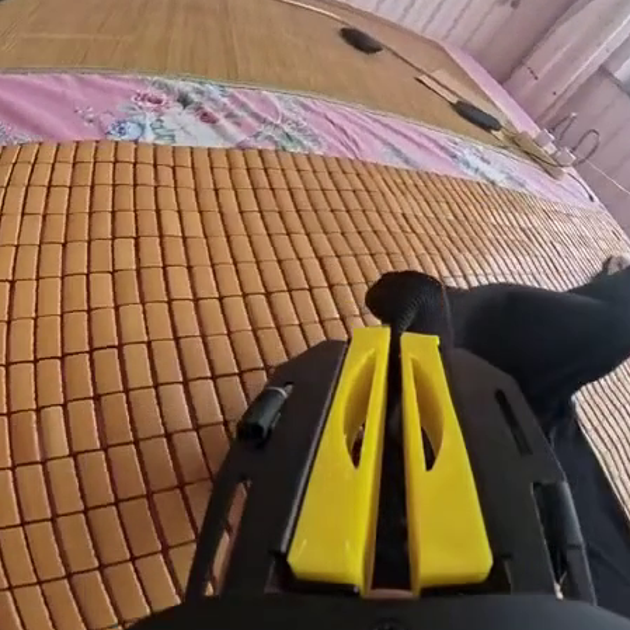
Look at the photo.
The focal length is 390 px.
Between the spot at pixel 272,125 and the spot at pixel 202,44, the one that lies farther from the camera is the spot at pixel 202,44.
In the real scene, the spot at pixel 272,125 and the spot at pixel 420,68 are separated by 81.6cm, point to point.
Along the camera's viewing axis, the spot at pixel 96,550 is 23.9cm out.
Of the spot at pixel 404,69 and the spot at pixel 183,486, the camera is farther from the spot at pixel 404,69.
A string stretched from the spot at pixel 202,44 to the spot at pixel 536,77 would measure 173.4cm.
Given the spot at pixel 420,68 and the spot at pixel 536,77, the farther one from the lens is the spot at pixel 536,77.
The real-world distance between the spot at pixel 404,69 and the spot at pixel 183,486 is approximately 120.9cm.
